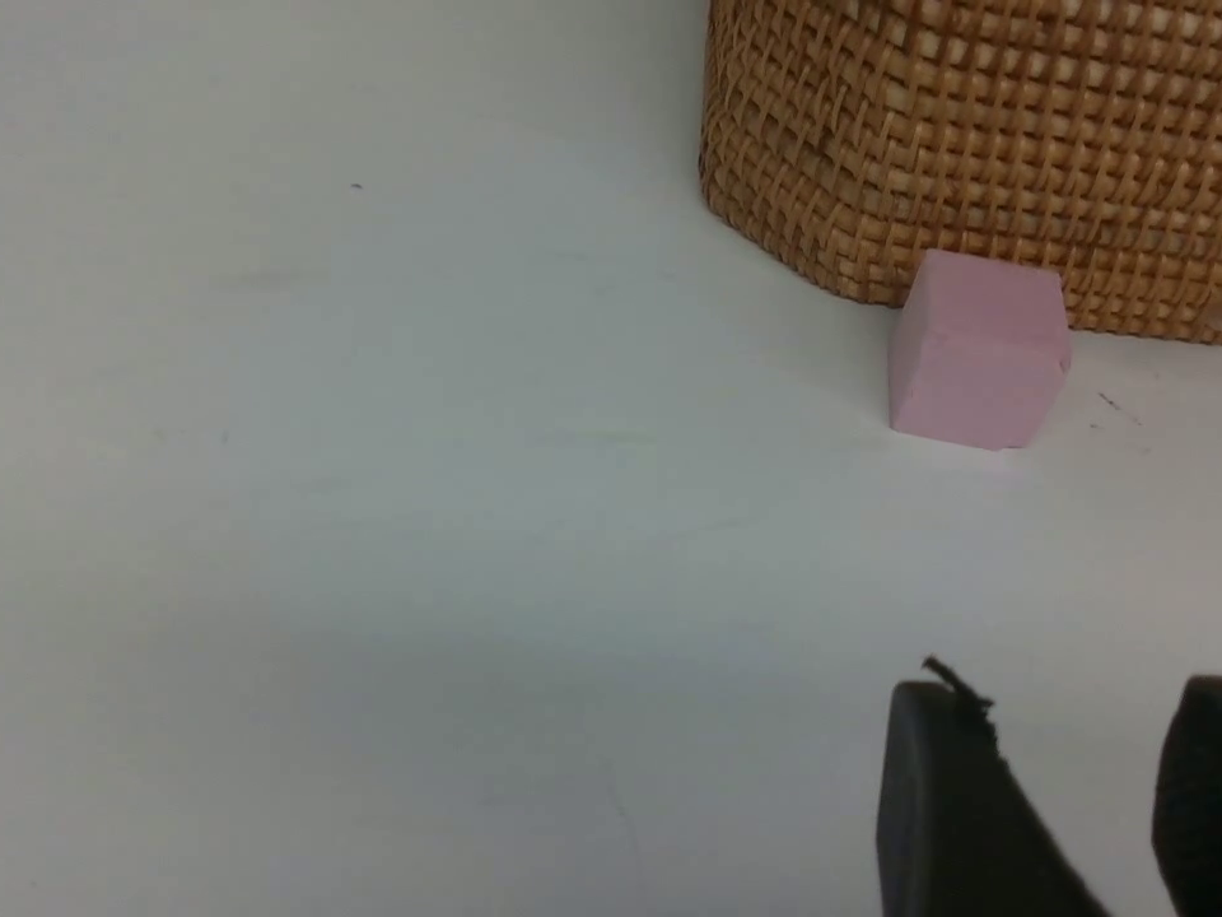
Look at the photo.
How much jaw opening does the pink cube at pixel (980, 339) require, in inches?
1.8 inches wide.
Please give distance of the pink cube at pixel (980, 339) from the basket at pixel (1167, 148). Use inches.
~2.9 inches
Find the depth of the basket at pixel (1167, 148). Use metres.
Maybe 0.293 metres.
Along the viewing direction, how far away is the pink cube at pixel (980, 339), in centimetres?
28.0 centimetres, roughly.
